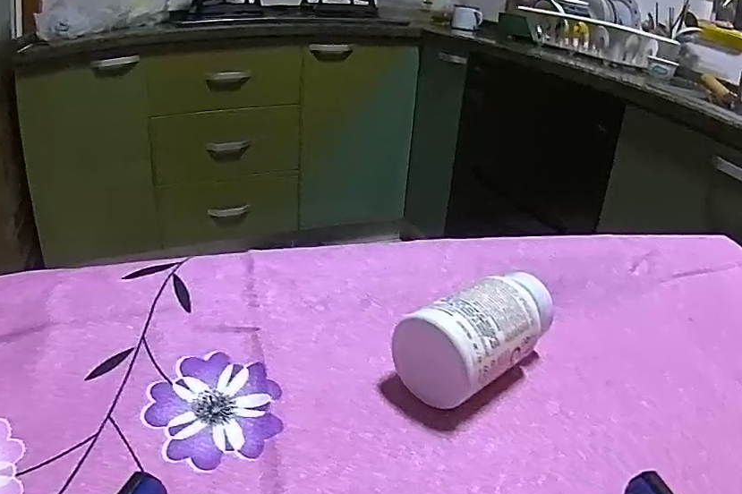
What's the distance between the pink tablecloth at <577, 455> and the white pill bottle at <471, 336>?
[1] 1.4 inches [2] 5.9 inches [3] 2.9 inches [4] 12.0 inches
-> 3
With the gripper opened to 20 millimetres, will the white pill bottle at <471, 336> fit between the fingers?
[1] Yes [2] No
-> 2
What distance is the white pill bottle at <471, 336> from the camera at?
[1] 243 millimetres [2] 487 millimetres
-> 1
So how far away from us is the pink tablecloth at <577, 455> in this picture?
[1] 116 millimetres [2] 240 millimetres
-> 2
